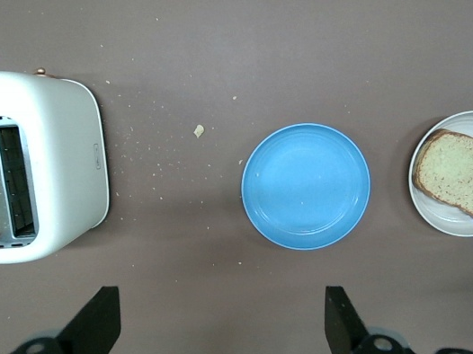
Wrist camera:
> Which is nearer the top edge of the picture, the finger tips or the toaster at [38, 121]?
the toaster at [38, 121]
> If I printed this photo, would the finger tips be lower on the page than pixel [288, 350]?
no
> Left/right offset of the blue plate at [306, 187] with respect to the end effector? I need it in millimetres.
105 millimetres right
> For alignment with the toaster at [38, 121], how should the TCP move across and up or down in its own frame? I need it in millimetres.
220 millimetres left; 87 millimetres up
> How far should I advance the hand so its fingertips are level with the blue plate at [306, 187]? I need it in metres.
0.389 metres
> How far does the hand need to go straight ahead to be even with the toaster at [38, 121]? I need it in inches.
8.9 inches
